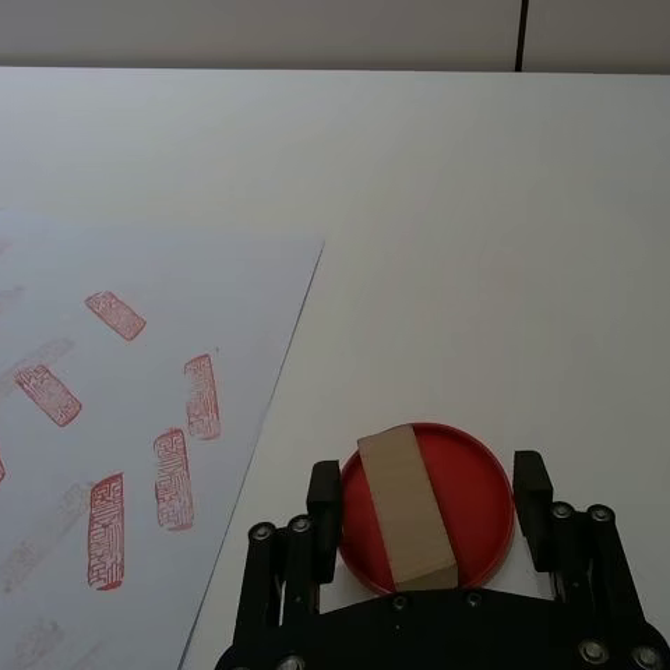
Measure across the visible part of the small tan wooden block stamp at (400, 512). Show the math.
Actual size ≈ 1.9 cm
Endpoints: (377, 519), (436, 503)
Size in the image = √((436 - 377)² + (519 - 503)²) = 61 px
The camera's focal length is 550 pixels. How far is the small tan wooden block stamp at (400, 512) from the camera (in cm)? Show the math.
Distance = focal length · actual size / size in the image = 550 · 1.9 / 61 = 17.1 cm
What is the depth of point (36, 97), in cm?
37.4
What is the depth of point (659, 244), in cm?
28.4
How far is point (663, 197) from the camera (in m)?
0.30
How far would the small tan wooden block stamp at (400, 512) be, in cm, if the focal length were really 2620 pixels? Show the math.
Distance = focal length · actual size / size in the image = 2620 · 1.9 / 61 = 81.6 cm
